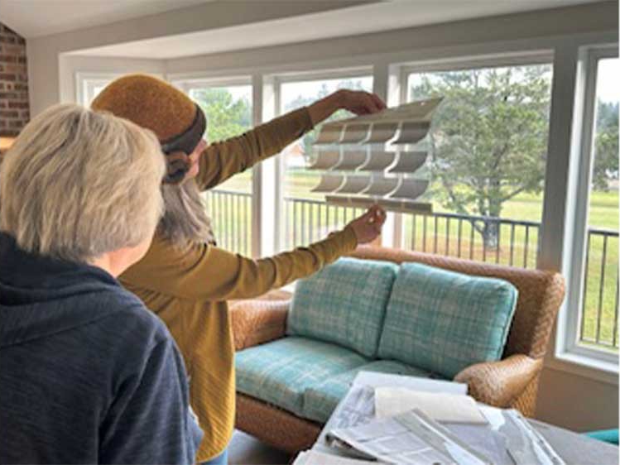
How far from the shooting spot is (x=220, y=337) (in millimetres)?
1372

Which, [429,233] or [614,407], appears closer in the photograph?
[614,407]

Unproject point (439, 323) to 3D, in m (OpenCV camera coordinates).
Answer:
(0.58, 0.41, 2.62)

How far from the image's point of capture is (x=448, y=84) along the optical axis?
3143mm

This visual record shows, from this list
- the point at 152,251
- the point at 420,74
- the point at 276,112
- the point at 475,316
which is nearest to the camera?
the point at 152,251

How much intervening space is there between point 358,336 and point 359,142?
1517mm

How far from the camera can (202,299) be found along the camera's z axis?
1.30m

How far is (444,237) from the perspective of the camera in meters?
3.32

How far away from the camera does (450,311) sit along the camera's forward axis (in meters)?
2.60

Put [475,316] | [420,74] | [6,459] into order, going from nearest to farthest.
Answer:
[6,459] < [475,316] < [420,74]

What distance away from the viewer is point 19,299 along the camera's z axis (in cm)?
70

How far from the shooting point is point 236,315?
3.05 metres

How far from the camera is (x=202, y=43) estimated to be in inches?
148

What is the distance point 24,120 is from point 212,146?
3.76m

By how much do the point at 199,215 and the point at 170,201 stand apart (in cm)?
8

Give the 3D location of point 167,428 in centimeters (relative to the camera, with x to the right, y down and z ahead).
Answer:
(-18, 25, 76)

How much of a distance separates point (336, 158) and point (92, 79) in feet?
11.0

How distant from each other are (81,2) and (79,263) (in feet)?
11.8

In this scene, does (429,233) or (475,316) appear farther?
(429,233)

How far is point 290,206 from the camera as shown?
413 cm

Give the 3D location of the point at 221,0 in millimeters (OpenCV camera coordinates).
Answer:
(-484, -1268, 3201)

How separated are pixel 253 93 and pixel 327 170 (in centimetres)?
238
